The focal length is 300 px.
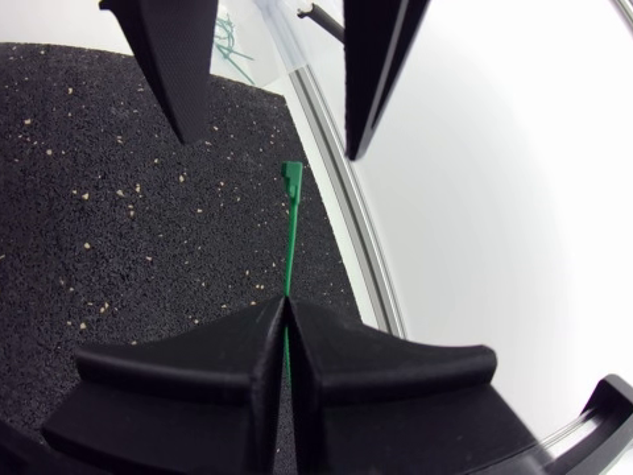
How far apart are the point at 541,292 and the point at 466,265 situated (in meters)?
0.162

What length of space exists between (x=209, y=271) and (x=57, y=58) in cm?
26.1

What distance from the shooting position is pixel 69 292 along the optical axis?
153 millimetres

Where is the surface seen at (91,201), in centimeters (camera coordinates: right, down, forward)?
(-17.3, -2.6, 18.3)

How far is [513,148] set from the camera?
0.415 meters

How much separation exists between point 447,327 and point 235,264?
0.440 metres

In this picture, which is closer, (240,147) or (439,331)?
(240,147)

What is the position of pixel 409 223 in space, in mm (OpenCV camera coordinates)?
(173, -24, 538)

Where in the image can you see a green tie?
[292, 238]

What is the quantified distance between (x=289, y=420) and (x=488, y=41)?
64.9cm

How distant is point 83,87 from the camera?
18.5 centimetres

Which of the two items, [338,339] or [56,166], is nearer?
[338,339]

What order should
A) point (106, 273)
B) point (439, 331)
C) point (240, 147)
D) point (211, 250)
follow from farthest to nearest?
point (439, 331) > point (240, 147) > point (211, 250) > point (106, 273)

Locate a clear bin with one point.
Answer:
(263, 32)

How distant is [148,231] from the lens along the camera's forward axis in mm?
222

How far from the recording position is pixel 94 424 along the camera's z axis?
0.029 m

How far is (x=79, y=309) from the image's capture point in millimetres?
157

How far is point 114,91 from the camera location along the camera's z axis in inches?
8.39

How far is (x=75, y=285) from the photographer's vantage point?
15.8 cm
